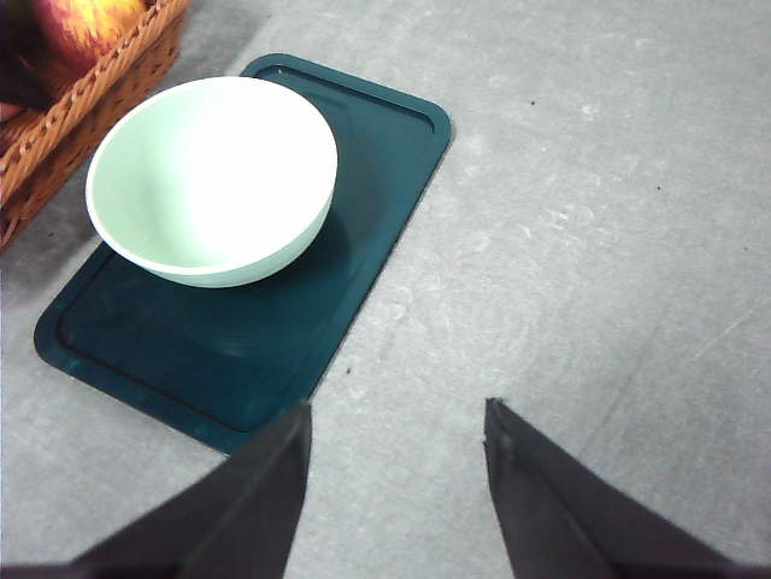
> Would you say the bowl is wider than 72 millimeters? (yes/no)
Yes
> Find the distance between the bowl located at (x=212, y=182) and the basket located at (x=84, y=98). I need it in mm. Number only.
85
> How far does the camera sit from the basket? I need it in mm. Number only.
324
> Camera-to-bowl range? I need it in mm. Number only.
344
